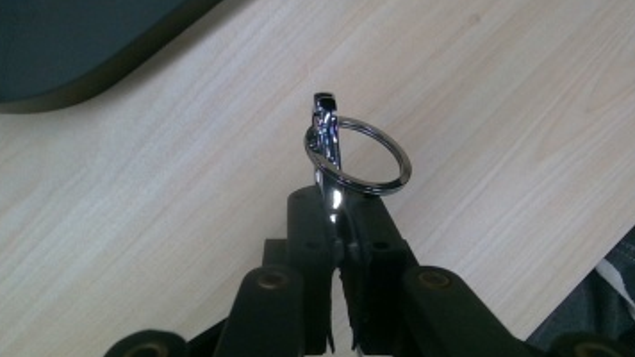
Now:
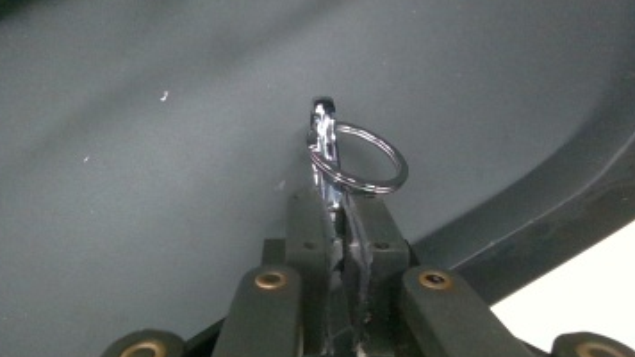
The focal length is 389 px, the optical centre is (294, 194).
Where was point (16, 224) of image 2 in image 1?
out of view
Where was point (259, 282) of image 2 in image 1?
on the gripper
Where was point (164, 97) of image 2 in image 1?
out of view
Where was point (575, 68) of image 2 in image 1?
out of view
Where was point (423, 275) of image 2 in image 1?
on the gripper
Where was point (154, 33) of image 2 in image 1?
out of view
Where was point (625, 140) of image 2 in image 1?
out of view
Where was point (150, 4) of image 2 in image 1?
out of view
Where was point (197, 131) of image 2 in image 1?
out of view
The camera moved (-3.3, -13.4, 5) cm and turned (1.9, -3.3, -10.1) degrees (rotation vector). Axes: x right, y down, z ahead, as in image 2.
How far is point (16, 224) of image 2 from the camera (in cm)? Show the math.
Match in image 1: out of view, so can't triangulate
Estimated depth ≈ 13.0 cm
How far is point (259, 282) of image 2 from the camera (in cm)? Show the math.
Match in image 1: it moves with the camera, so can't triangulate
Estimated depth ≈ 7.2 cm
